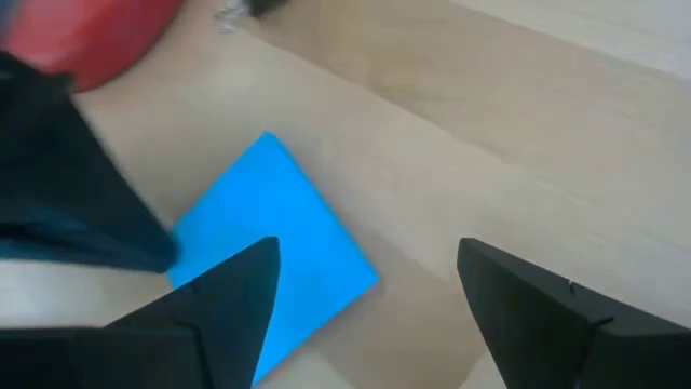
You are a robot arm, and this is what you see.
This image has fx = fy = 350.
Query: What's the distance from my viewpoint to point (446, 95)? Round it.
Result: Around 13 cm.
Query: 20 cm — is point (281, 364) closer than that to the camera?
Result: Yep.
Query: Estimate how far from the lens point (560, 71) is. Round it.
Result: Around 12 cm.
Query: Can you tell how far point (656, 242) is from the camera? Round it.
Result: Around 10 cm.
